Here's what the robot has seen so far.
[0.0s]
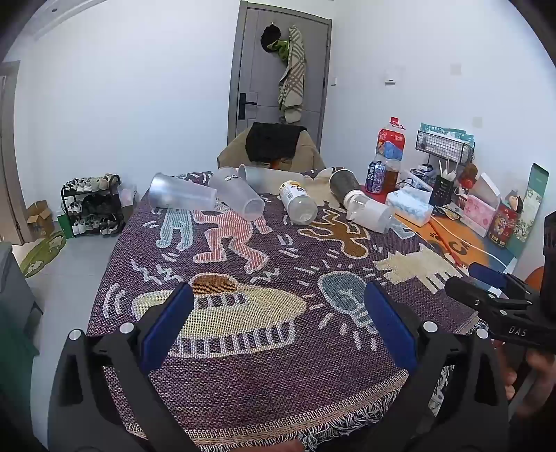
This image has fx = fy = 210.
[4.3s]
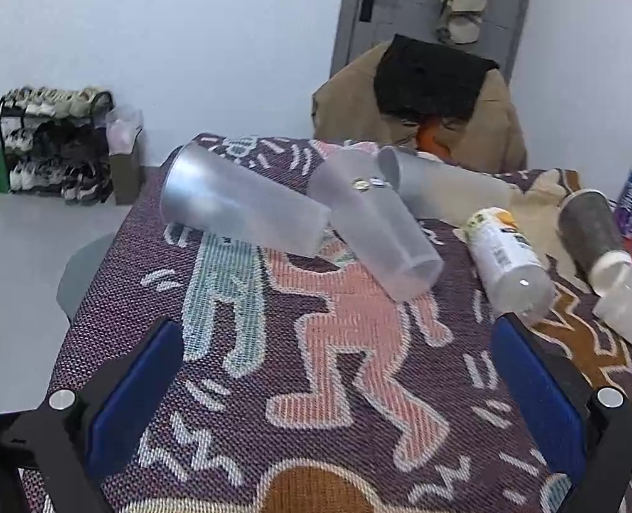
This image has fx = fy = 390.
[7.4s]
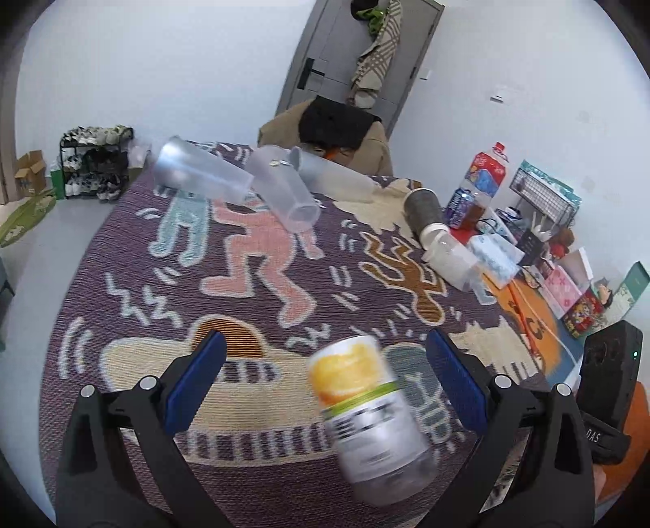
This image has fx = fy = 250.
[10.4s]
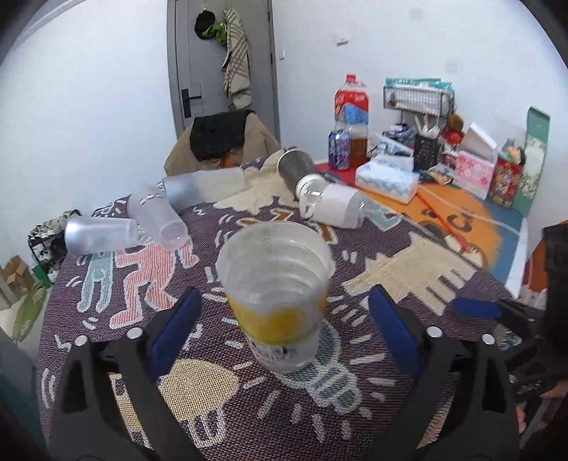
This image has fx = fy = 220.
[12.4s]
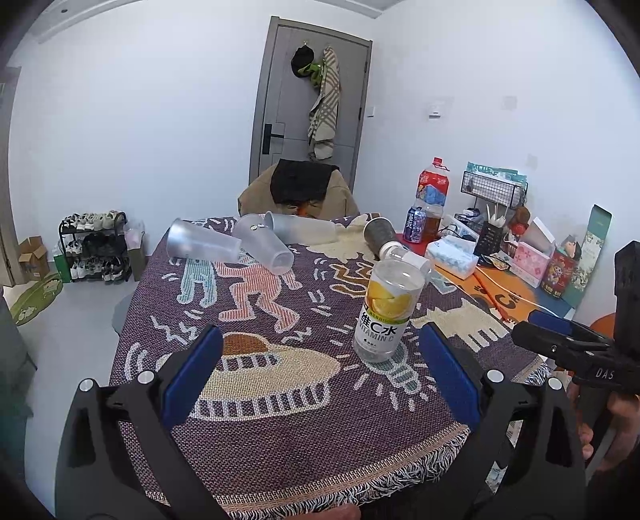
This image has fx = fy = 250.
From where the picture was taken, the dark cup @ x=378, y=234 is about 60.7 cm away.
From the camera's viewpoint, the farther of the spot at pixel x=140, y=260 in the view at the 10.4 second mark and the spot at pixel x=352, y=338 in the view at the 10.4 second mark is the spot at pixel x=140, y=260 in the view at the 10.4 second mark.
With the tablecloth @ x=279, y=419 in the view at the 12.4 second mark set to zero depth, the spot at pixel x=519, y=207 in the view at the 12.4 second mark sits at 47.4 cm.
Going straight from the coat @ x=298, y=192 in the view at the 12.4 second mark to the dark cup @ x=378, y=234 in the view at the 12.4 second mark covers 65.9 cm.
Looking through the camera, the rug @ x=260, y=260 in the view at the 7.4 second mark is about 29.7 cm away.
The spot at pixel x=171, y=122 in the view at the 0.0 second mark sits 148.4 cm from the camera.
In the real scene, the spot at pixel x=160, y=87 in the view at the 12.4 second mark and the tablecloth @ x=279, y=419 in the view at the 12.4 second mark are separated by 201.2 cm, point to point.
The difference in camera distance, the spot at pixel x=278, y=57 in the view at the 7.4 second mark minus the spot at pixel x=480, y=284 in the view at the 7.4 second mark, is 76.6 cm.
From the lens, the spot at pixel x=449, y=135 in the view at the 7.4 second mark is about 120.5 cm away.
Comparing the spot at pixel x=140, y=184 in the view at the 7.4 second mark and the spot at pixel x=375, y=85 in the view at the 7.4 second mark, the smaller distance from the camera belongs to the spot at pixel x=140, y=184 in the view at the 7.4 second mark.
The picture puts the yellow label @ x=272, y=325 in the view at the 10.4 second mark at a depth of 10.6 cm.
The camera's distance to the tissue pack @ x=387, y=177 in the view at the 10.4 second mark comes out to 43.7 cm.
